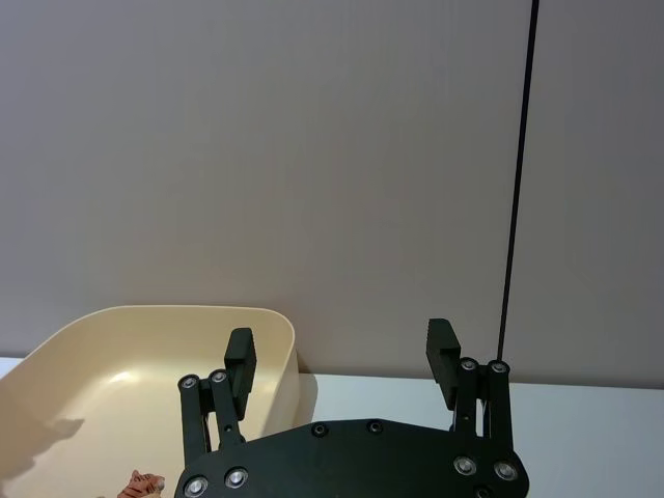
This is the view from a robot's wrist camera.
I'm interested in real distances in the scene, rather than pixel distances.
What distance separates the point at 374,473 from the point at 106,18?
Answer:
The distance from the point at 374,473 to the point at 106,18 is 12.8 inches.
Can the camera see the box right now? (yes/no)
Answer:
Yes
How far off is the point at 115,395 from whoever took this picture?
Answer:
From the viewpoint of this photo, the point at 115,395 is 16.5 inches away.
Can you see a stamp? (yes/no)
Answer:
No
